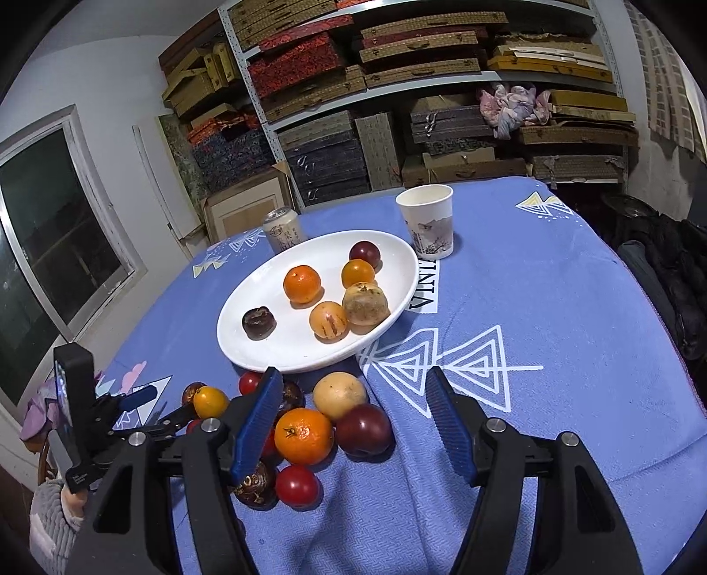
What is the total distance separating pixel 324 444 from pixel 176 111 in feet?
6.56

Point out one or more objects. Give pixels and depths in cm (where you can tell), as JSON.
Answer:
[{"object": "orange", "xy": [304, 436], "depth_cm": 16.9}, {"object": "paper cup", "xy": [427, 228], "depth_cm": 31.1}, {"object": "dark plum", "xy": [365, 429], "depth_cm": 16.3}, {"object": "window", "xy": [44, 266]}, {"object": "drink can", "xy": [284, 231], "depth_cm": 41.7}, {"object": "white plate", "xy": [248, 350], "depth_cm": 29.0}]

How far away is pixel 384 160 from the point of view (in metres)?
1.21

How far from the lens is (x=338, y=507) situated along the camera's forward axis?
0.15 meters

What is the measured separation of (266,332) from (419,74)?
1.22 m

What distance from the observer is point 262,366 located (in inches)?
9.45

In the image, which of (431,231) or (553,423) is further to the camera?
(431,231)

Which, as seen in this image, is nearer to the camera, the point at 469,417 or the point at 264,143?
the point at 469,417

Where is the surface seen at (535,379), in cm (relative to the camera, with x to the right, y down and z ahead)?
(14.1, 6.1, 17.4)

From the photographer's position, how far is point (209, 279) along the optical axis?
20.87 inches

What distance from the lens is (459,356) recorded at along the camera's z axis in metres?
0.22

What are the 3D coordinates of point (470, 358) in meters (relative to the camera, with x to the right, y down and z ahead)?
(0.097, 0.048, 0.213)

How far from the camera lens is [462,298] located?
271 millimetres

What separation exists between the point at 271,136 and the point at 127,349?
1.23 metres

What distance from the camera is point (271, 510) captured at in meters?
0.15

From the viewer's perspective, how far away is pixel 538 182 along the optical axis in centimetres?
41.6

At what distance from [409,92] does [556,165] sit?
2.504 ft

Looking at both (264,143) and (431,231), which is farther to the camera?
(264,143)
